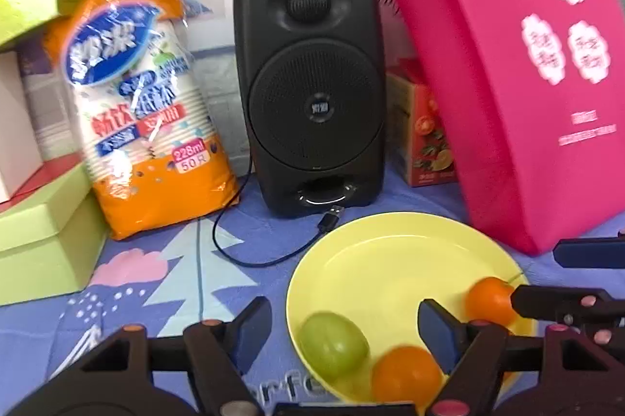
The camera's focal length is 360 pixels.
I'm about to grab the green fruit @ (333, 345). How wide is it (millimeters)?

39 millimeters

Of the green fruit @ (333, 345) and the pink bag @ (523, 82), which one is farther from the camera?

the pink bag

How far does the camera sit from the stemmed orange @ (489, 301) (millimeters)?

225 millimeters

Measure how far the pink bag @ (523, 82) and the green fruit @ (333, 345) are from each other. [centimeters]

25 centimeters

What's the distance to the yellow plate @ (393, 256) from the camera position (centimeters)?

30 centimeters

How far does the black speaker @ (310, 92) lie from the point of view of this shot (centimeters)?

28 centimeters

